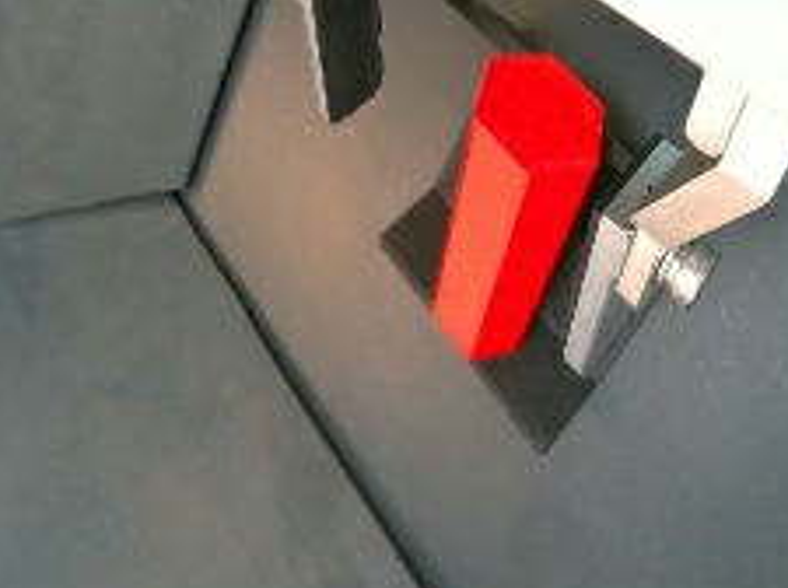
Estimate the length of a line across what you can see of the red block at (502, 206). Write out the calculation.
Real span ≈ 4.5 cm
Opposite edges: (456, 196), (572, 221)
Span in pixels = √((572 - 456)² + (221 - 196)²) = 119 px
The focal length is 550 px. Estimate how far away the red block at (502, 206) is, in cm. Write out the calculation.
Depth = focal length × real span / span in pixels = 550 × 4.5 / 119 = 20.8 cm
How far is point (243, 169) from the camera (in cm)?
39.0
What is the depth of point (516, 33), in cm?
22.8
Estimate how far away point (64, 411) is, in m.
0.36
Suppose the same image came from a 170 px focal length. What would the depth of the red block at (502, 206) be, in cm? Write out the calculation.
Depth = focal length × real span / span in pixels = 170 × 4.5 / 119 = 6.4 cm
